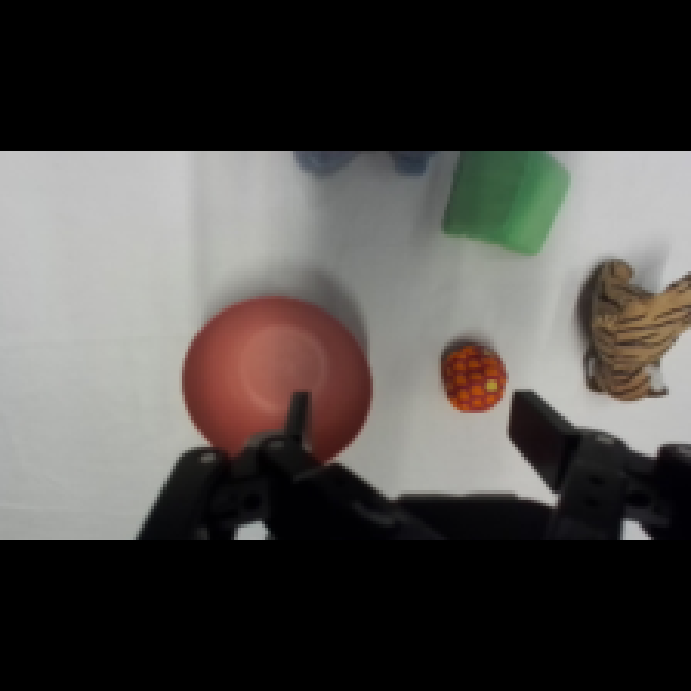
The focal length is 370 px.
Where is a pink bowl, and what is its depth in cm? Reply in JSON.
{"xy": [242, 371], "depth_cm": 39.8}
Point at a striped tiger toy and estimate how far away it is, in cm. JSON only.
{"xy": [633, 328], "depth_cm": 32.5}
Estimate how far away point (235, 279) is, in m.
0.37
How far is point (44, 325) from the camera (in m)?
0.38
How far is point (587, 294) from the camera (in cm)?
38.3
